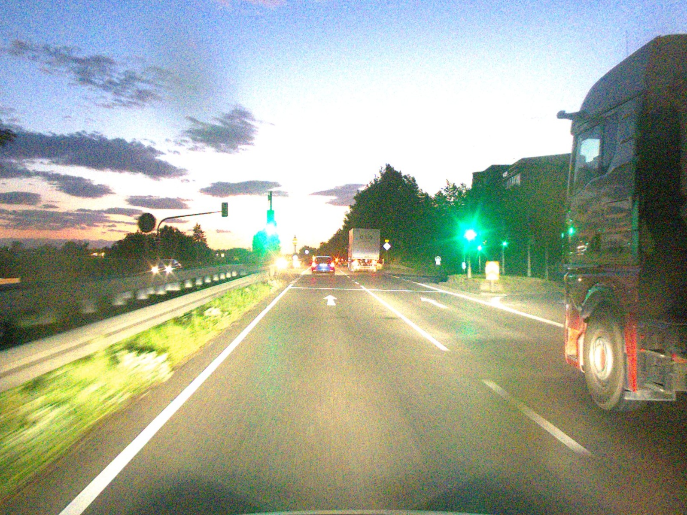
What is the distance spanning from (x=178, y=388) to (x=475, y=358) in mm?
4737

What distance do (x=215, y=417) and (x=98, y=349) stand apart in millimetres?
1859

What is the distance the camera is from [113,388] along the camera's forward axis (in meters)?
6.77

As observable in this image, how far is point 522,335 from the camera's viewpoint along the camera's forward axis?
1391cm

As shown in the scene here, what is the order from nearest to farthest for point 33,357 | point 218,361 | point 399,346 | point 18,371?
point 18,371 → point 33,357 → point 218,361 → point 399,346

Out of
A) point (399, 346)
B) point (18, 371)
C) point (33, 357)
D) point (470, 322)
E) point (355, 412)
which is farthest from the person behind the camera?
point (470, 322)

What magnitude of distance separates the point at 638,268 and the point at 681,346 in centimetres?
109

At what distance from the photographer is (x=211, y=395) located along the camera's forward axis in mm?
7492

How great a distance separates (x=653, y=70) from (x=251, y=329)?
929cm

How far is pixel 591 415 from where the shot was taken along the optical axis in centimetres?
689

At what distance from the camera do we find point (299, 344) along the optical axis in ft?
38.6

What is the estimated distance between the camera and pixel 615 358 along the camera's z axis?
718 cm

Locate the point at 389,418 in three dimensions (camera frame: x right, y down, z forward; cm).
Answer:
(43, 145, 658)

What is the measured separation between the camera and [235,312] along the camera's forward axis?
621 inches

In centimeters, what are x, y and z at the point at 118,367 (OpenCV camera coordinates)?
(-238, 111, 731)

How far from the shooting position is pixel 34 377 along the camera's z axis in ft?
19.2

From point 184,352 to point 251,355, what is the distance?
1008 millimetres

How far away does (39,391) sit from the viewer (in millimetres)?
6095

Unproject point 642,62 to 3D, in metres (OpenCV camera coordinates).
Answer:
(2.96, -1.84, 6.88)

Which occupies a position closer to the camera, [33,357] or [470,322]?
[33,357]

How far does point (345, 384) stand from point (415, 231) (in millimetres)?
65605

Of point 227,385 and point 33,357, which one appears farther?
point 227,385

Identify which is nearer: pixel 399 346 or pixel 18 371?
pixel 18 371
